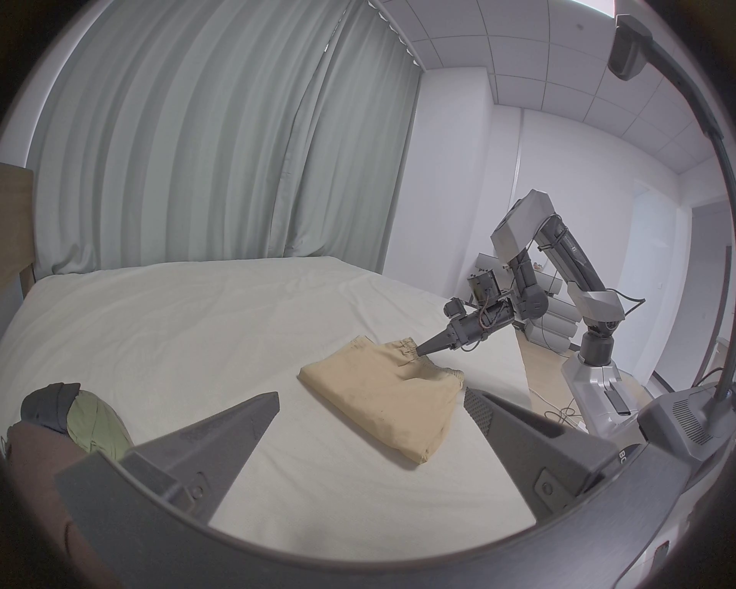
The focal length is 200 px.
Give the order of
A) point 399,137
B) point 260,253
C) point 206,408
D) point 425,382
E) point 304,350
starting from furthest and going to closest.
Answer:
point 399,137 > point 260,253 > point 304,350 > point 425,382 > point 206,408

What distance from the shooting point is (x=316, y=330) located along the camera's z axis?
1.708 feet

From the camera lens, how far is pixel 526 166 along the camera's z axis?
72.31 inches

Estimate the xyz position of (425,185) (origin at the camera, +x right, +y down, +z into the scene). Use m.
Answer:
(0.615, -1.174, 1.914)

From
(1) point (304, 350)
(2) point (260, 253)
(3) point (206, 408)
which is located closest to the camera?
(3) point (206, 408)

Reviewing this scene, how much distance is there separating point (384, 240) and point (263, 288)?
5.536ft

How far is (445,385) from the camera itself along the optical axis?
1.130 ft

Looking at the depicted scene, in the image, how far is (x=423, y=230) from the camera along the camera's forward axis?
6.645 feet

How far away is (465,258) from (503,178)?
1183 mm

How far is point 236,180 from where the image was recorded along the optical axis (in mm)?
879

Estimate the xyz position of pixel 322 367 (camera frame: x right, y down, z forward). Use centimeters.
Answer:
(-8.1, 13.2, 34.6)

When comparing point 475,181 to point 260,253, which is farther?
point 475,181

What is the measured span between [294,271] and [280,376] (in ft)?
2.589

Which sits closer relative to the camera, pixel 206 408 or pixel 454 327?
pixel 206 408

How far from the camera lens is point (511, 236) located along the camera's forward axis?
316 mm

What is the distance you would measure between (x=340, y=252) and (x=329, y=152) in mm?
847

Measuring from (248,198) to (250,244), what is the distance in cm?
29.0

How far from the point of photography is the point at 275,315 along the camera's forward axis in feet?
1.793

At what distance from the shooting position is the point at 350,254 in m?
1.881

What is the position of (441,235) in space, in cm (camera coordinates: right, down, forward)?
(77.3, -62.0, 195.7)

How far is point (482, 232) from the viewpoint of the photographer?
7.482 ft

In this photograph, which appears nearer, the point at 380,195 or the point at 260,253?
the point at 260,253

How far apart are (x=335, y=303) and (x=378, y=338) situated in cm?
25.4
